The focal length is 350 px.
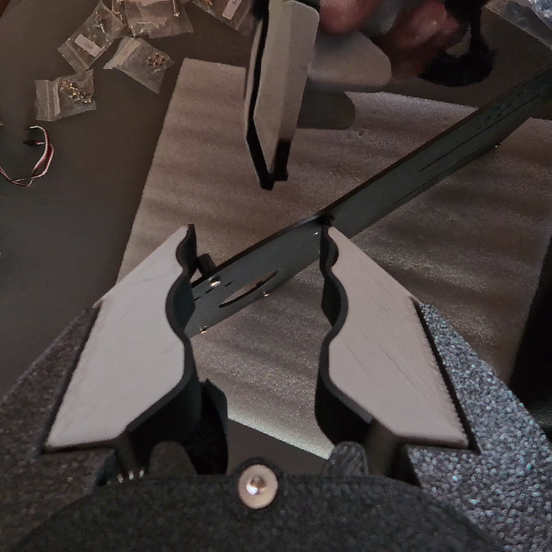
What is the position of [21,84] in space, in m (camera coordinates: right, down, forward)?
(-0.253, -0.191, 0.325)

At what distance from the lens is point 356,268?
10.8cm

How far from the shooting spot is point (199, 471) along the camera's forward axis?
278mm

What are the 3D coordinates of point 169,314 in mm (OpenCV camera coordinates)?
(-28, 10, 89)

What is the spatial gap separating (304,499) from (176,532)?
0.018 m

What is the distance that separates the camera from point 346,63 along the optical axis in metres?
0.148

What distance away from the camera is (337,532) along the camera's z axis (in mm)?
49

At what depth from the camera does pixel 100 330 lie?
8.3cm

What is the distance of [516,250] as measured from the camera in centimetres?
25.1

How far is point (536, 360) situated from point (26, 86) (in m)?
0.495

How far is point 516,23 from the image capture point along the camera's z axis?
25.6cm

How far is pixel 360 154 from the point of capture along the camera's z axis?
270 mm

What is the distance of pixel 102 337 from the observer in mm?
81

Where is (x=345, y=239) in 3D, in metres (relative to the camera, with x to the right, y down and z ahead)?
(0.024, -0.013, 0.122)
